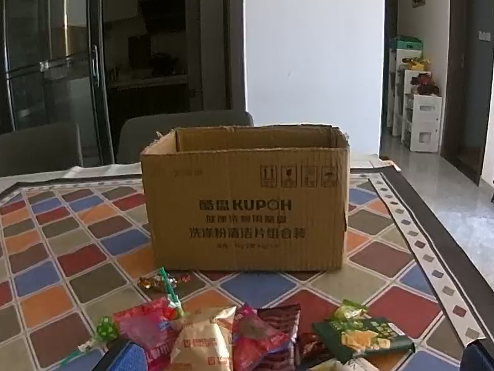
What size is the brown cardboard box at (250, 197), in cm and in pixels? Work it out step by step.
Actual span ≈ 22.4 cm
Endpoints: (146, 197), (347, 197)
Apparent span = 347 - 146 = 201 px
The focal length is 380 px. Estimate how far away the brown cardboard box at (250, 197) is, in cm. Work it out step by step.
Depth = focal length · actual span / apparent span = 380 · 22.4 / 201 = 42.3 cm
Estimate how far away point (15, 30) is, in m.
1.418
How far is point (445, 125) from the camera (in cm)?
351.7
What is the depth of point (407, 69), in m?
3.743
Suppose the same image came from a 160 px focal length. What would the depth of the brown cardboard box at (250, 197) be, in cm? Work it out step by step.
Depth = focal length · actual span / apparent span = 160 · 22.4 / 201 = 17.8 cm
